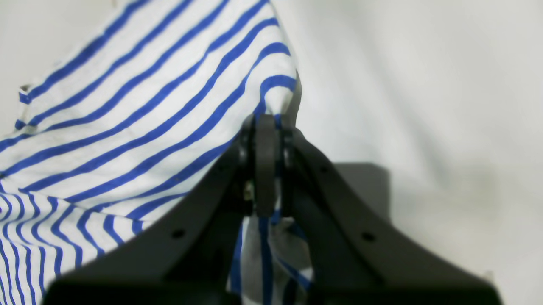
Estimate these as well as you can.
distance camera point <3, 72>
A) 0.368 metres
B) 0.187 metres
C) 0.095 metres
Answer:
B
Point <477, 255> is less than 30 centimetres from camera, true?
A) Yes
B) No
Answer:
A
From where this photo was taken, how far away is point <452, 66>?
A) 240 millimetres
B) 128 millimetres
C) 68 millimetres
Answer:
B
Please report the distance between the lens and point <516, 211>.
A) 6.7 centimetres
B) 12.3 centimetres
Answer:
B
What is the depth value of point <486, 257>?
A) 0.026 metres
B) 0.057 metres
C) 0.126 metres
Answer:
C
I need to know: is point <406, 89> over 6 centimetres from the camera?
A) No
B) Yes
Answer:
B
